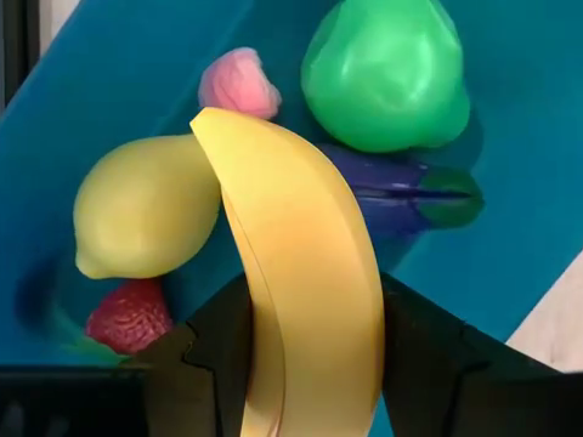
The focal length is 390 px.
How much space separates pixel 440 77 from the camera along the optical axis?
0.107m

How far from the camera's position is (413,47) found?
0.340 feet

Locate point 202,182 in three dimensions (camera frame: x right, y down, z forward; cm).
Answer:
(-2.7, -1.1, 11.9)

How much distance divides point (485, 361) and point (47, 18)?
18.1 cm

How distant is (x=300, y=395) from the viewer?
0.261ft

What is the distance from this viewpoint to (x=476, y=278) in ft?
0.382

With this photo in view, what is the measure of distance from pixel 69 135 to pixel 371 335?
98 mm

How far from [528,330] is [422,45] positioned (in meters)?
0.118

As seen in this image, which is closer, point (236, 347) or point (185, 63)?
point (236, 347)

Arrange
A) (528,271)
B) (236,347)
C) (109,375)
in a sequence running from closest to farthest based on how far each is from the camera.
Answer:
(109,375) → (236,347) → (528,271)

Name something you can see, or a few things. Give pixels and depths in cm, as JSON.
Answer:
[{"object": "lemon", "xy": [143, 223], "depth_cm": 11.1}, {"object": "banana", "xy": [303, 291], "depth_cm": 7.9}, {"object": "strawberry", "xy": [128, 317], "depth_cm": 12.8}, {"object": "green pear", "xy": [385, 74], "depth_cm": 10.6}]

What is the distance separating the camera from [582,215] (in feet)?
0.332

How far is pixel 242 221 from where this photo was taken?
8.1cm

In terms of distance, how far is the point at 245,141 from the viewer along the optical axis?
0.289 ft

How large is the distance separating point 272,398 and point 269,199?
0.137 ft

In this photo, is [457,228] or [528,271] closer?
[528,271]

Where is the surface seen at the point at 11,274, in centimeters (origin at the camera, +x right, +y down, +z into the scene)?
(-9.2, 1.9, 12.4)

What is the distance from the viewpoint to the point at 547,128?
4.79 inches
